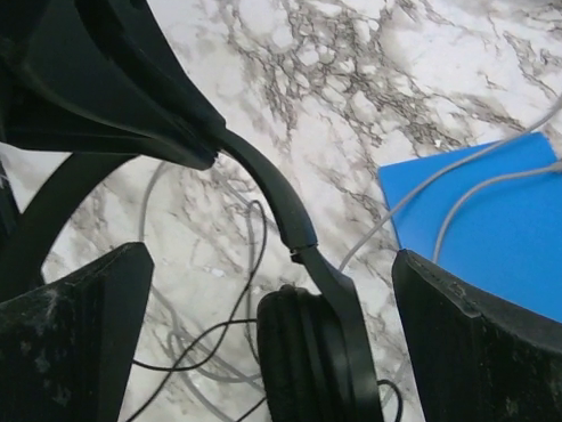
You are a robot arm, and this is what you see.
(1) From the camera, how far is the surface at (303, 196) (cm)?
Solution: 43.5
(2) distance from camera to the surface at (339, 224) (cm)?
Solution: 41.9
(3) What's the distance to the surface at (392, 26) from the camera position (cm)?
Solution: 49.0
(4) Which is the far one, the surface at (474, 258) or the surface at (42, 226)?
Solution: surface at (474, 258)
(5) How far does the surface at (127, 283) lie from the point of view of this shot (cm)?
Solution: 12.9
(6) Tell me the distance from the viewpoint to the surface at (408, 176). [cm]
Solution: 41.8
